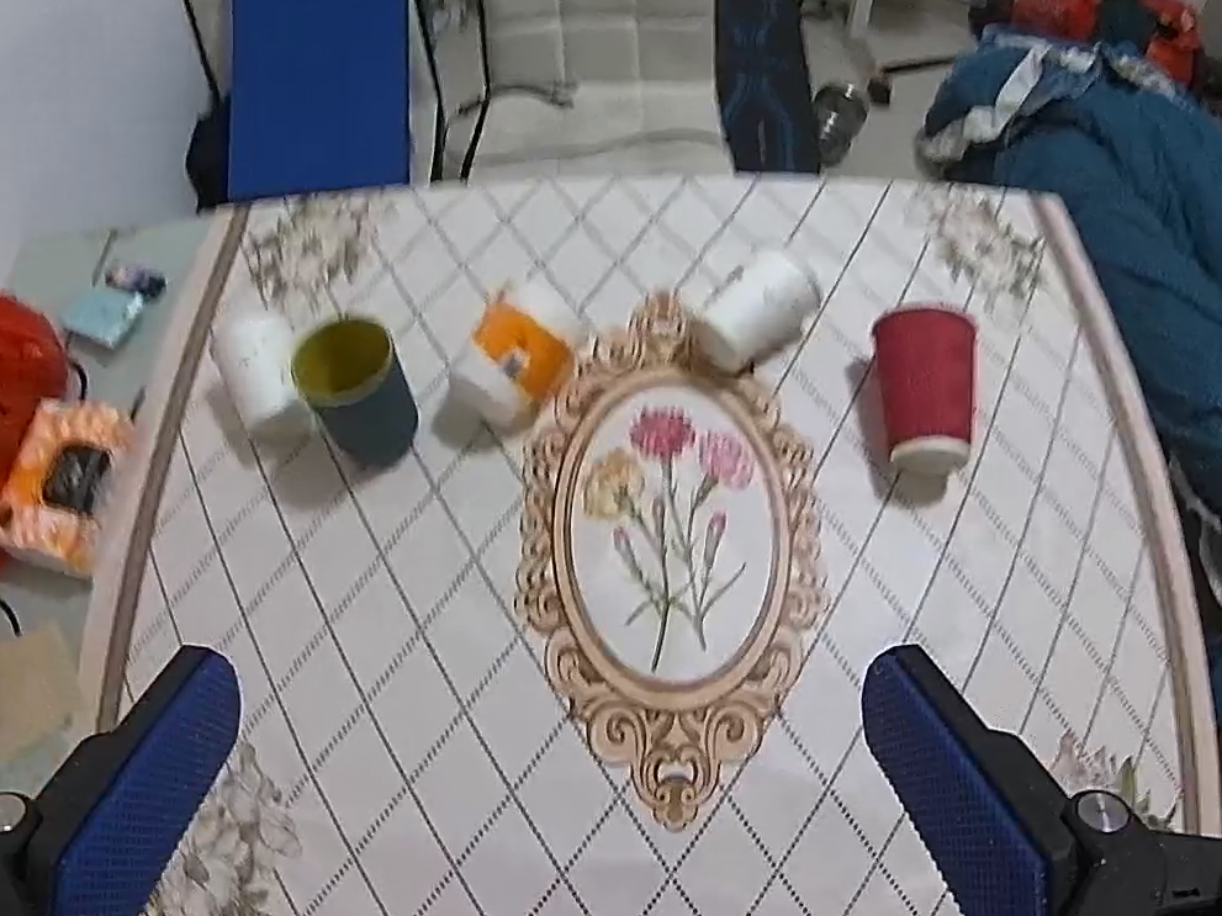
The white cup near (755, 310) appears at a camera distance of 54 cm.
The straight-line distance between the tissue box near (64, 486) and the white cup near (755, 310) is 55 cm.
Measured along its longest side, the white cup near (755, 310) is about 11 cm.
The estimated depth of the red paper cup near (925, 390) from the camera is 48 cm.
The range from the camera to the table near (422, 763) is 45 cm.
